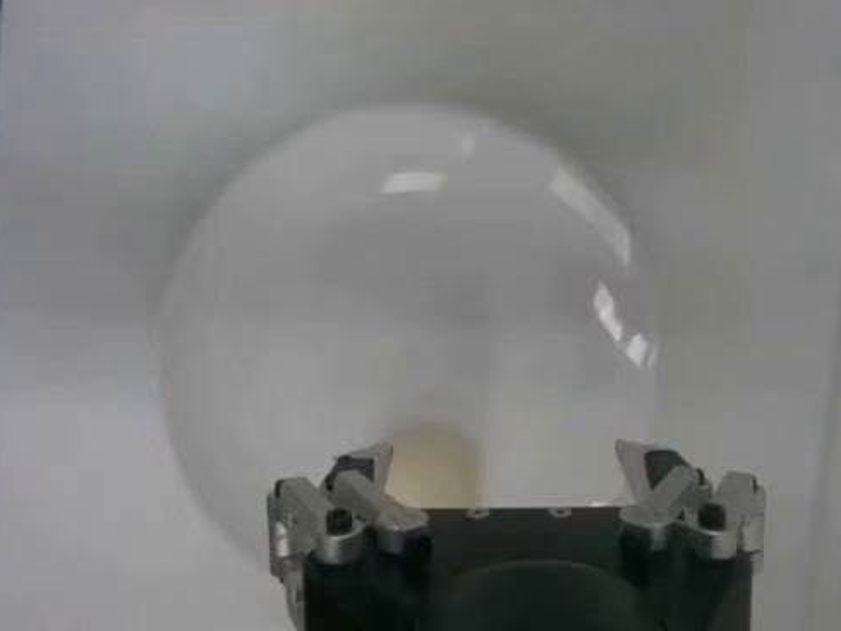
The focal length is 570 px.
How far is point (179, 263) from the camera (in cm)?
31.5
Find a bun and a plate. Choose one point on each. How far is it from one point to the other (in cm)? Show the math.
Bun: at (428, 465), depth: about 36.8 cm
Plate: at (272, 345), depth: about 34.0 cm
Offset in the image plane: about 12.0 cm
Depth offset = 36.8 - 34.0 = 2.8 cm
Straight-line distance = sqrt(offset in the image plane^2 + depth offset^2) = sqrt(12.0^2 + 2.8^2) = 12.3 cm
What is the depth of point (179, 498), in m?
0.337
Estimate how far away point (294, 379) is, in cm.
34.5
